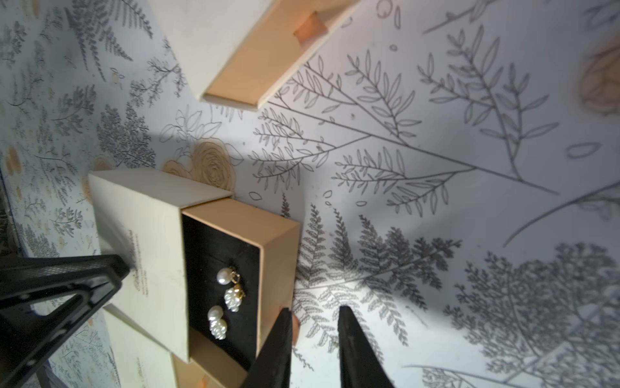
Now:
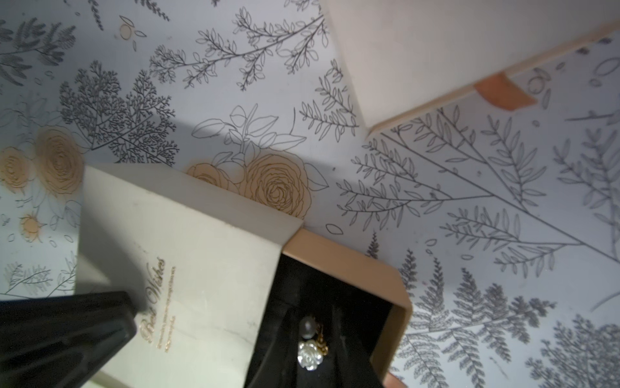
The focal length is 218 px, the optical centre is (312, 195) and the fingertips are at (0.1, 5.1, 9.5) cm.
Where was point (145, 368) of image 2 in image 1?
[140, 309]
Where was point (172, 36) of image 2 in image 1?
[136, 71]
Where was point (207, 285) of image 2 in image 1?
[153, 245]
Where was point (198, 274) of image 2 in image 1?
[147, 237]
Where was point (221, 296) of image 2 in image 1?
[161, 252]
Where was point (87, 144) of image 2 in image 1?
[114, 163]
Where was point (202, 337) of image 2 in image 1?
[160, 284]
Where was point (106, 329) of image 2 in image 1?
[95, 279]
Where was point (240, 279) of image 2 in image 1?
[166, 238]
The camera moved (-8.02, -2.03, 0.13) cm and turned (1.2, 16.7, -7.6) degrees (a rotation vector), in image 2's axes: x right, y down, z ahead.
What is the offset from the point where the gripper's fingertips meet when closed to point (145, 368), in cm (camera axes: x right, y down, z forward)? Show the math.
Same point in image 1: (140, 309)
Lens distortion: small
Corrected for the turn = (140, 309) rotated by (-1.2, -16.7, 7.6) degrees = (-26, 322)
Parallax in x = -26 - 145 = -171 px
Pixels from centre = -26 - 312 = -338 px
Depth = (focal length · move right - pixels from centre · move ahead) / parallax = (218 · (-8.02) - (-338) · 0.13) / (-171) = (-1748.36 - (-43.94)) / (-171) = -1704.42 / (-171) = 10.0 cm
Right of the camera ≈ -7.7 cm
Down from the camera ≈ 7.4 cm
From the fingertips = (right, down, depth) - fingertips = (-7.7, 7.4, 10.0) - (0.1, 5.1, 9.5) = (-7.8, 2.3, 0.5) cm
Between the fingers? no
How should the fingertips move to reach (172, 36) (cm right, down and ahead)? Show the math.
Same point in image 1: (136, 71)
Lens distortion: small
Corrected for the turn = (136, 71) rotated by (-1.2, -16.7, 7.6) degrees = (27, 0)
Parallax in x = 27 - 172 = -145 px
Pixels from centre = 27 - 312 = -285 px
Depth = (focal length · move right - pixels from centre · move ahead) / parallax = (218 · (-8.02) - (-285) · 0.13) / (-145) = (-1748.36 - (-37.05)) / (-145) = -1711.31 / (-145) = 11.8 cm
Right of the camera ≈ -7.6 cm
Down from the camera ≈ -8.1 cm
From the fingertips = (right, down, depth) - fingertips = (-7.6, -8.1, 11.8) - (0.1, 5.1, 9.5) = (-7.7, -13.2, 2.3) cm
Between the fingers? no
